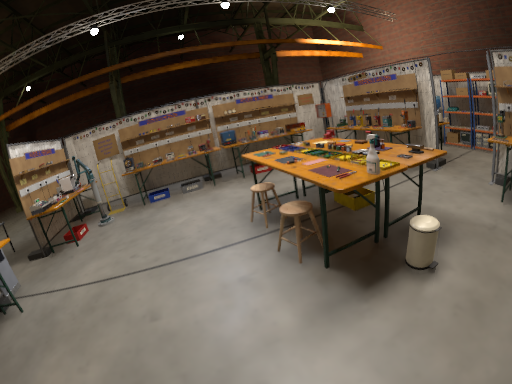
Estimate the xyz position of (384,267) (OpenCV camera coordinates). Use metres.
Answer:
(1.027, 0.603, 1.631)

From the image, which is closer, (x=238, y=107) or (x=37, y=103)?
(x=238, y=107)

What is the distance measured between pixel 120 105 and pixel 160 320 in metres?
11.877

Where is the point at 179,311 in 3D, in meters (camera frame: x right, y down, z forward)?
(-0.593, 0.926, 1.606)

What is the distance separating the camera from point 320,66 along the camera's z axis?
1991.2 centimetres

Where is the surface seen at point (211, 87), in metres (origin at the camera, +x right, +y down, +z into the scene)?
(-3.572, -8.388, 17.482)

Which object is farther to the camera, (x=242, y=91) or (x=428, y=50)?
(x=428, y=50)

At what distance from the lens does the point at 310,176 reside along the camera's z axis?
168.0cm

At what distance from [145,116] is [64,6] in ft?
33.250

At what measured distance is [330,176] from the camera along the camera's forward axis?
1582 millimetres

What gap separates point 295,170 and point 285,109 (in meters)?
4.371

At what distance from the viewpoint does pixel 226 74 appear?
17.582 meters

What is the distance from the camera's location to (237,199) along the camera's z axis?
3.928 metres

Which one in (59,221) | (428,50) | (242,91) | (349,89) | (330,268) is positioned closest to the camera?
(330,268)

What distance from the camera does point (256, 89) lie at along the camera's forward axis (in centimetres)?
559.5

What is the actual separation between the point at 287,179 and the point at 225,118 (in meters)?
2.190

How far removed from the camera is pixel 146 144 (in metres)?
4.934

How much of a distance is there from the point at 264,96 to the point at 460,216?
16.214 feet

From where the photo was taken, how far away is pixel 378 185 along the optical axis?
1.793 meters

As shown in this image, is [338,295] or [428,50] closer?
[338,295]

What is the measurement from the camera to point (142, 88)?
15.724m

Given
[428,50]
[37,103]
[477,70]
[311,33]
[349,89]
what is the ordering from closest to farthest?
1. [349,89]
2. [477,70]
3. [428,50]
4. [37,103]
5. [311,33]

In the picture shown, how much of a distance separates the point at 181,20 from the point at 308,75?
507.99 inches
